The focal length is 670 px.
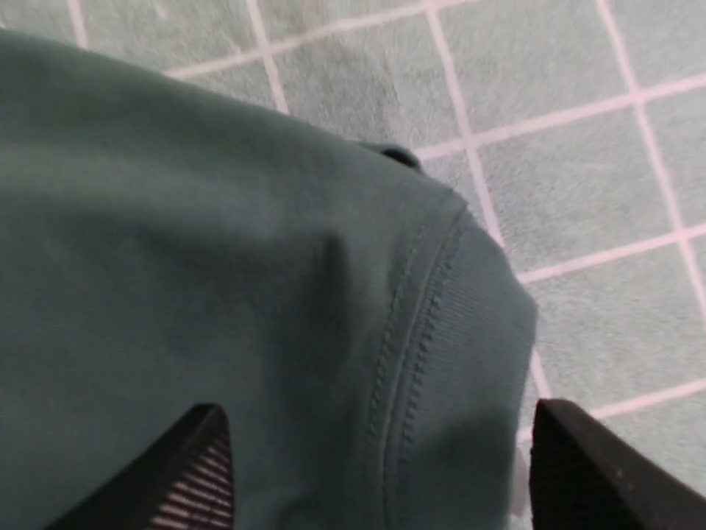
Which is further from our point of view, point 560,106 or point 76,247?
point 560,106

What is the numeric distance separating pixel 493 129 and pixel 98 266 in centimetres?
11.0

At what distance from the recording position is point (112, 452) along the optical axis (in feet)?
0.55

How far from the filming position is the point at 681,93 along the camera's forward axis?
0.613ft

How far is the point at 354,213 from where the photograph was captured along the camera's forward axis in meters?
0.16

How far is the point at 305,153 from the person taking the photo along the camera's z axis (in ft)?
0.53

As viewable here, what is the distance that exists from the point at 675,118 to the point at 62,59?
16.4 centimetres

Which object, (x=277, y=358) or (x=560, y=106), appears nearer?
(x=277, y=358)

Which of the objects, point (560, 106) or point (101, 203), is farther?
point (560, 106)

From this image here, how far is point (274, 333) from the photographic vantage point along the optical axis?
0.537 ft

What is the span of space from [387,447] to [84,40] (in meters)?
0.14

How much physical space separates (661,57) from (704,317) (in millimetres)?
73

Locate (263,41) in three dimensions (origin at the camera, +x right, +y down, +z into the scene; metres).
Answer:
(-0.025, -0.062, 0.187)

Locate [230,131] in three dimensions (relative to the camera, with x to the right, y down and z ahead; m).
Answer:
(-0.030, -0.033, 0.166)

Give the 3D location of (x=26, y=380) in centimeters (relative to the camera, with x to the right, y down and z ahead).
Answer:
(-8.1, 2.9, 16.7)

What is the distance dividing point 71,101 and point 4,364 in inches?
2.67

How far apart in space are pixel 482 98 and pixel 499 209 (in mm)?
31

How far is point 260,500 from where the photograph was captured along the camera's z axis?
165mm

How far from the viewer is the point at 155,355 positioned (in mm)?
167

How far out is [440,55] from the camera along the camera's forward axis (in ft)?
0.61

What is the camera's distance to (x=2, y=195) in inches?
6.53
